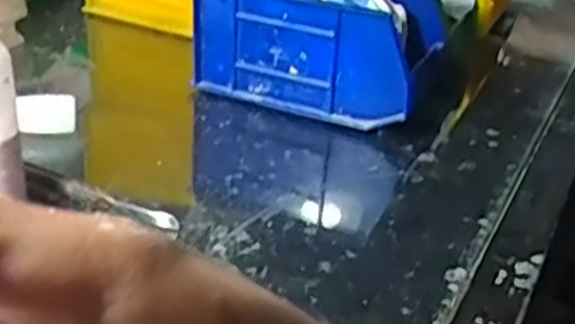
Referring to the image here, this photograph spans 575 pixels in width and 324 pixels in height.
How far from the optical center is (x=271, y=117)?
23.40 inches

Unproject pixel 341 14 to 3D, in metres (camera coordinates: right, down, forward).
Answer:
(0.035, -0.096, 0.531)

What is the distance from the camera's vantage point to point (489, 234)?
0.46m

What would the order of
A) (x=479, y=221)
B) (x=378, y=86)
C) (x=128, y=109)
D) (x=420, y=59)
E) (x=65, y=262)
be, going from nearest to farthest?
(x=65, y=262), (x=479, y=221), (x=378, y=86), (x=420, y=59), (x=128, y=109)

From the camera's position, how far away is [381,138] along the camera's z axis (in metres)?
0.56

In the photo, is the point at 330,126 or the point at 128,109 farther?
the point at 128,109

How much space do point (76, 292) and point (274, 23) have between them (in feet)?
1.44

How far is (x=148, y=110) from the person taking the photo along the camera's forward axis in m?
0.77

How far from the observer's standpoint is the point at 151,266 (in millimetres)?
142

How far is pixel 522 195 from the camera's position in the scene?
0.51 m

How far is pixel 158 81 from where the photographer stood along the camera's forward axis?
74.1 centimetres

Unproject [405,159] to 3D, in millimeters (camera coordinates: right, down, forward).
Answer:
(76, -1, 532)

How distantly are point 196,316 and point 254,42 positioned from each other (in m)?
0.45

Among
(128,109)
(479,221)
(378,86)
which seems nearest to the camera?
(479,221)

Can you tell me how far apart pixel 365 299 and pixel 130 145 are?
45.2 centimetres

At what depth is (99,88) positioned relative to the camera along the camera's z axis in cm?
78.3

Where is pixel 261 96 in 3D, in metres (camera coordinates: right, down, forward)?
(-0.019, -0.047, 0.589)

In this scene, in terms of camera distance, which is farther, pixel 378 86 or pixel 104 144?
pixel 104 144

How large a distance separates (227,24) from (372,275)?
239 mm

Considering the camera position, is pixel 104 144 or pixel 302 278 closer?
pixel 302 278

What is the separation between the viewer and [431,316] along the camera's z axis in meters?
0.40

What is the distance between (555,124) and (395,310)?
0.880 ft

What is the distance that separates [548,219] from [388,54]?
146 millimetres
